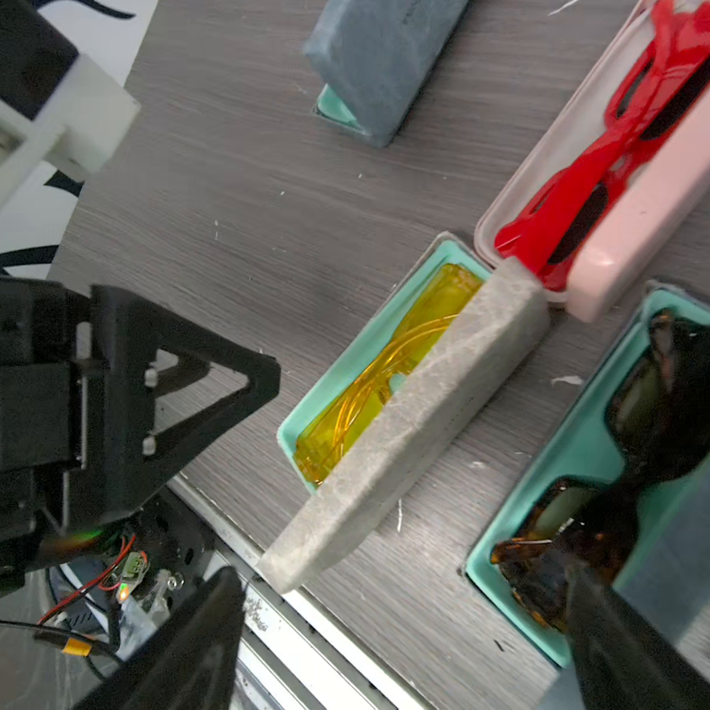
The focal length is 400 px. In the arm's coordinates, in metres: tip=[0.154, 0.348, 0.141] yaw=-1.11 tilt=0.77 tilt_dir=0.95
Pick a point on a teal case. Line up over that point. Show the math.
Teal case: pixel (581, 452)
Spot straight below the gripper: (512, 512)
Offset right in the image: about 0.033 m
Offset up in the image: about 0.027 m
Image right, in the arm's axes = (cos(yaw), sin(yaw)) = (cos(-1.11), sin(-1.11)) = (0.445, -0.896)
Image up, in the arm's axes = (-sin(yaw), cos(yaw)) = (0.896, 0.445)
Move = offset right * image right + offset up * image up = 0.033 * (0.445, -0.896) + 0.027 * (0.896, 0.445) = (0.039, -0.018) m
New position = tip + move = (0.154, 0.348) + (0.039, -0.018) = (0.193, 0.330) m
Distance to move = sqrt(0.039^2 + (-0.018)^2) = 0.043 m
Lined up already (within 0.02 m)? 0.043 >= 0.02, so no
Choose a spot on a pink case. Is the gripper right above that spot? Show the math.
Pink case: pixel (644, 218)
Spot straight below the gripper: (512, 512)
Offset right in the image: about 0.059 m
Offset up in the image: about 0.098 m
Image right, in the arm's axes = (cos(yaw), sin(yaw)) = (cos(-1.11), sin(-1.11)) = (0.445, -0.896)
Image up, in the arm's axes = (-sin(yaw), cos(yaw)) = (0.896, 0.445)
Move = offset right * image right + offset up * image up = 0.059 * (0.445, -0.896) + 0.098 * (0.896, 0.445) = (0.114, -0.009) m
New position = tip + move = (0.154, 0.348) + (0.114, -0.009) = (0.268, 0.339) m
Distance to move = sqrt(0.114^2 + (-0.009)^2) = 0.114 m
Lined up (within 0.02 m)? 0.114 >= 0.02, so no
